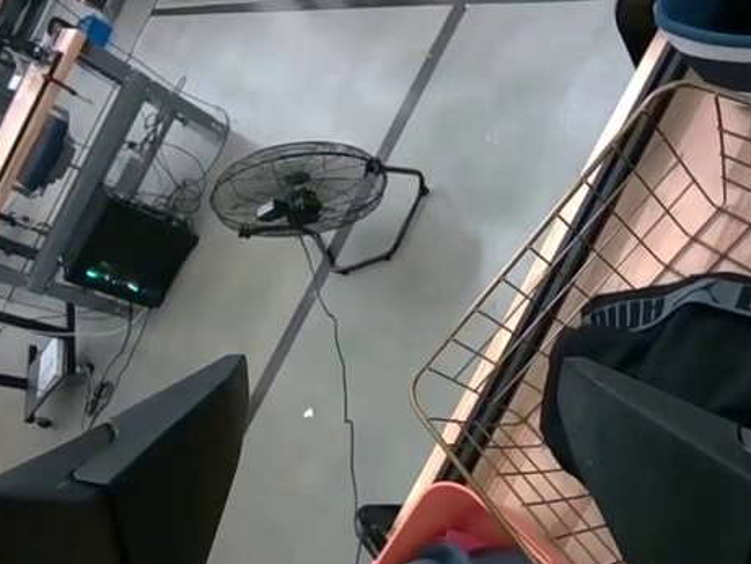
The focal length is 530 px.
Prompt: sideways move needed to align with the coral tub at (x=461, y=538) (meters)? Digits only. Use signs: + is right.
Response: +0.070

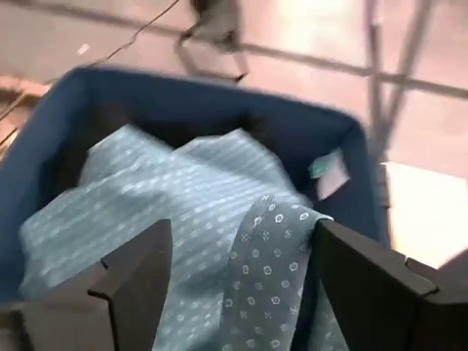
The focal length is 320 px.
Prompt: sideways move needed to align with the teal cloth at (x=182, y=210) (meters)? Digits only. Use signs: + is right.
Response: -0.033

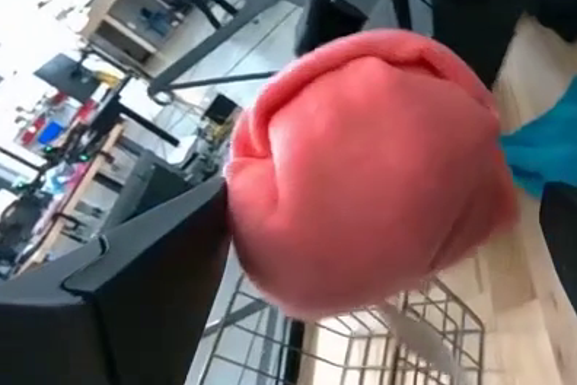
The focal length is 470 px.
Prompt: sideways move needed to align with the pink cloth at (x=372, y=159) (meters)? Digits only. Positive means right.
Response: -0.006

